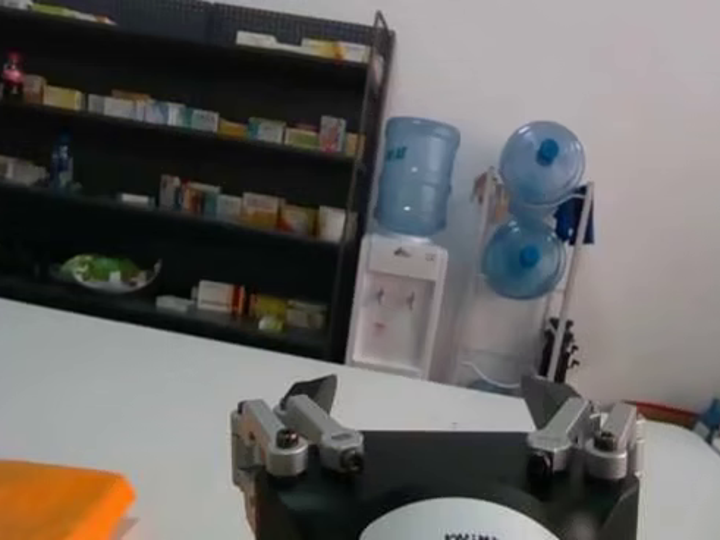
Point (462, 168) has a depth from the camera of 75 in.
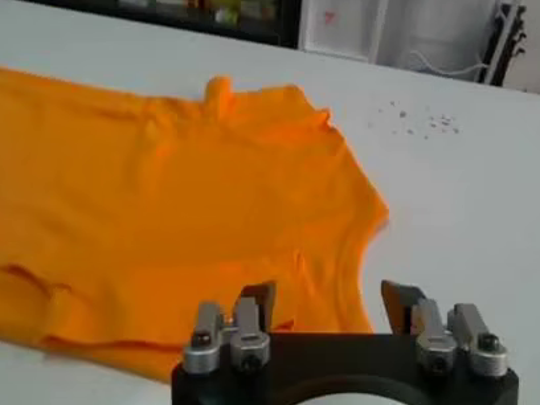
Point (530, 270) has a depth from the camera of 14 in.
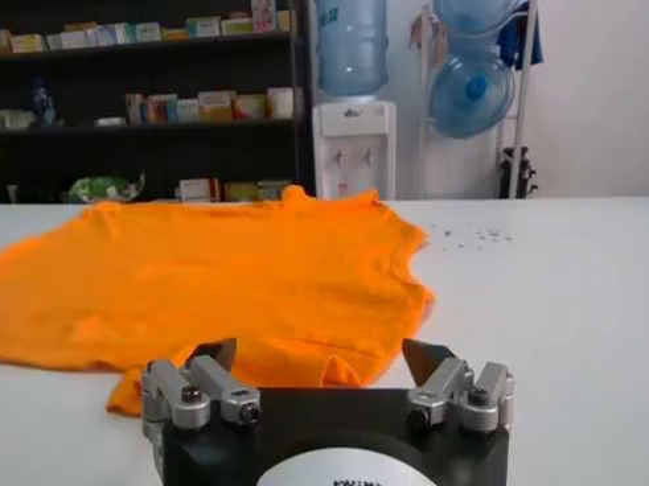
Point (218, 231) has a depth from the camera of 24 in.
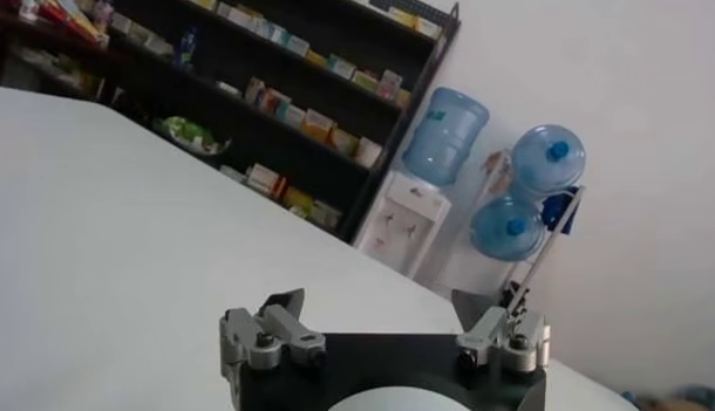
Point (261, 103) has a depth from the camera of 80 in.
